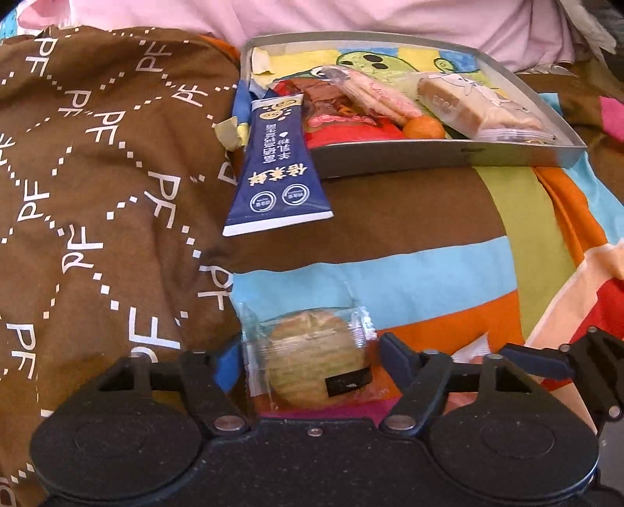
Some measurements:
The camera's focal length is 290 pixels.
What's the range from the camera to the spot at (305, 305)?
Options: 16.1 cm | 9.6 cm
16.1 cm
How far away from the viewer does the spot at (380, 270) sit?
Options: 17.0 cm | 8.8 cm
17.0 cm
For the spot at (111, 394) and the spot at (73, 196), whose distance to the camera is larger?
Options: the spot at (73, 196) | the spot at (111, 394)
the spot at (73, 196)
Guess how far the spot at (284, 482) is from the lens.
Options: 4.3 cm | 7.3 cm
4.3 cm
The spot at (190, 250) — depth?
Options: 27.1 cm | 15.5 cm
15.5 cm
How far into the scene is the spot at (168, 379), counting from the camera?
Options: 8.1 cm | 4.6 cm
8.1 cm
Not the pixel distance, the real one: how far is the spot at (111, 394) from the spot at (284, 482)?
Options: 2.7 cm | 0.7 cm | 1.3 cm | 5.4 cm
5.4 cm
